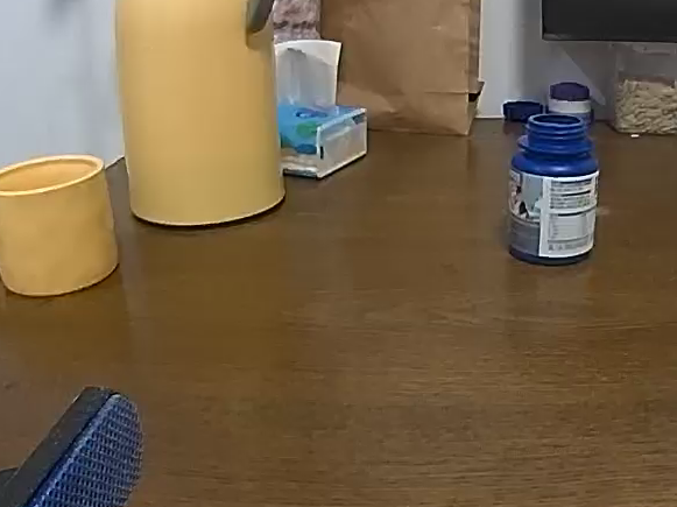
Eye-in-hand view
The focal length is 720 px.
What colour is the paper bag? Brown
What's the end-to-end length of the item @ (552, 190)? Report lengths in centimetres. 10.7 cm
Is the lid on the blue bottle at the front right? No, that blue bottle is open, with no lid on it.
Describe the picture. A wooden table holds a yellow cup, a large yellow container, a tissue pack, a paper bag and an open blue bottle, with a blue textured gripper finger at the lower left.
